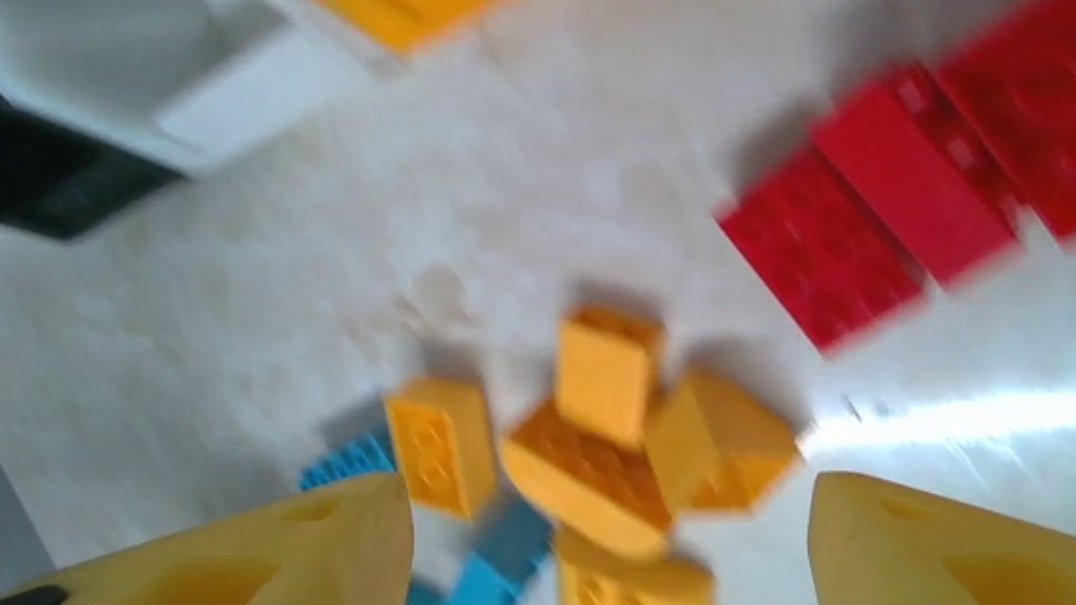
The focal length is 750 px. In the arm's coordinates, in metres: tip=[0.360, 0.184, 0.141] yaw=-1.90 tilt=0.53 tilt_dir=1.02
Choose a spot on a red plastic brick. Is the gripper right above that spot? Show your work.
Red plastic brick: pixel (1056, 91)
Spot straight below the gripper: (827, 238)
Offset right in the picture ≈ 0.044 m
Offset up in the picture ≈ 0.039 m
Picture right, in the arm's axes = (cos(yaw), sin(yaw)) = (cos(-1.90), sin(-1.90)) = (-0.323, -0.946)
Picture up, in the arm's axes = (-sin(yaw), cos(yaw)) = (0.946, -0.323)
Move = offset right × picture right + offset up × picture up = 0.044 × (-0.323, -0.946) + 0.039 × (0.946, -0.323) = (0.023, -0.054) m
Target = tip + move = (0.360, 0.184) + (0.023, -0.054) = (0.383, 0.130) m
Length of the move = √(0.023² + (-0.054)²) = 0.059 m
Lined up (within 0.02 m)? 0.059 ≥ 0.02, so no
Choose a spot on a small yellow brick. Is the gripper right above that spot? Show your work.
Small yellow brick: pixel (607, 380)
Spot straight below the gripper: (827, 238)
Offset right in the picture ≈ -0.064 m
Offset up in the picture ≈ -0.062 m
Picture right, in the arm's axes = (cos(yaw), sin(yaw)) = (cos(-1.90), sin(-1.90)) = (-0.323, -0.946)
Picture up, in the arm's axes = (-sin(yaw), cos(yaw)) = (0.946, -0.323)
Move = offset right × picture right + offset up × picture up = -0.064 × (-0.323, -0.946) + (-0.062) × (0.946, -0.323) = (-0.038, 0.081) m
Target = tip + move = (0.360, 0.184) + (-0.038, 0.081) = (0.322, 0.265) m
Length of the move = √((-0.038)² + 0.081²) = 0.089 m
Lined up (within 0.02 m)? 0.089 ≥ 0.02, so no
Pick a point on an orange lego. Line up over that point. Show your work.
Orange lego: pixel (439, 418)
Spot straight below the gripper: (827, 238)
Offset right in the picture ≈ -0.133 m
Offset up in the picture ≈ -0.095 m
Picture right, in the arm's axes = (cos(yaw), sin(yaw)) = (cos(-1.90), sin(-1.90)) = (-0.323, -0.946)
Picture up, in the arm's axes = (-sin(yaw), cos(yaw)) = (0.946, -0.323)
Move = offset right × picture right + offset up × picture up = -0.133 × (-0.323, -0.946) + (-0.095) × (0.946, -0.323) = (-0.047, 0.157) m
Target = tip + move = (0.360, 0.184) + (-0.047, 0.157) = (0.313, 0.341) m
Length of the move = √((-0.047)² + 0.157²) = 0.164 m
Lined up to begin with (within 0.02 m)? 0.164 ≥ 0.02, so no
